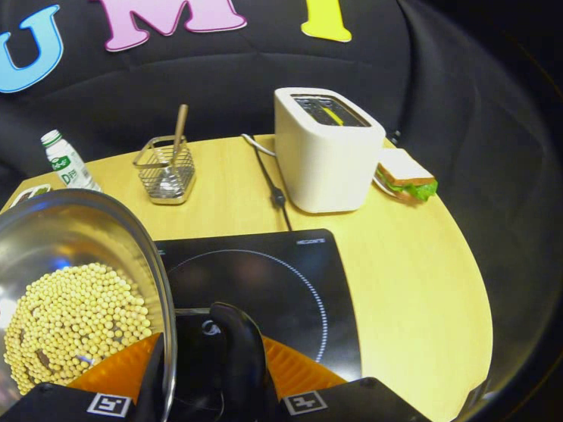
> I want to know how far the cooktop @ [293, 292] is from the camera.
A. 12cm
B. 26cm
B. 26cm
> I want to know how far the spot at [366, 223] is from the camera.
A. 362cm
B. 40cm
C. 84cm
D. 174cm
B. 40cm
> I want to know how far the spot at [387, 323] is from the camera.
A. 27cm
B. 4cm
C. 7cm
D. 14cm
A. 27cm
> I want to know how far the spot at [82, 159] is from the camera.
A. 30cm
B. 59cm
B. 59cm
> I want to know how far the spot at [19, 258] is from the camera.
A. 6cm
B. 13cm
B. 13cm
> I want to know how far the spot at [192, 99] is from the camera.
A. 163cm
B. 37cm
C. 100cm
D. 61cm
D. 61cm
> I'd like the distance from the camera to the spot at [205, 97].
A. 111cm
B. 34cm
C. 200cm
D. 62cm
D. 62cm
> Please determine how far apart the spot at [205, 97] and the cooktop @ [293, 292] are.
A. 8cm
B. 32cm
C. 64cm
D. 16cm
C. 64cm
